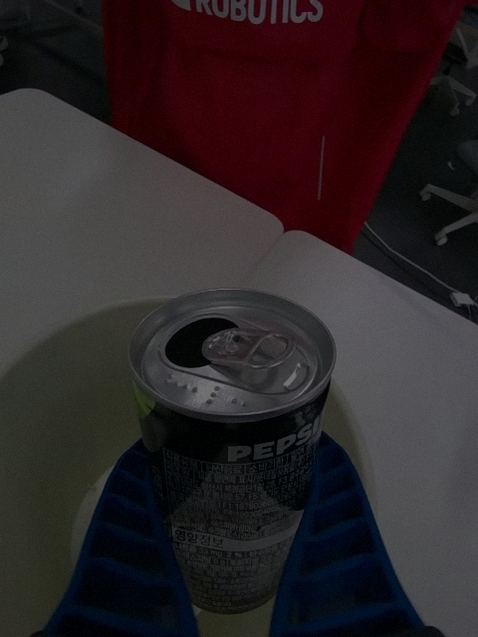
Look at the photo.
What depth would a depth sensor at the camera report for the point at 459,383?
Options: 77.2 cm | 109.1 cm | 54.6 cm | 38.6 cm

54.6 cm

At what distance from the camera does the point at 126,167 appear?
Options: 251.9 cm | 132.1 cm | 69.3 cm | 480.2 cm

69.3 cm

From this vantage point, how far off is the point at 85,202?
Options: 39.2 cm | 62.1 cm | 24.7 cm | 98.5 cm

62.1 cm

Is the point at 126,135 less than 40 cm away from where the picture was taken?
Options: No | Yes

No

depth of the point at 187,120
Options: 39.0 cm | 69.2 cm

69.2 cm

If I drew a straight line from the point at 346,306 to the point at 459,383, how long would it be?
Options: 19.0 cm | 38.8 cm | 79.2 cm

19.0 cm

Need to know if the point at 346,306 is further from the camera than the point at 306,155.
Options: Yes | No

No

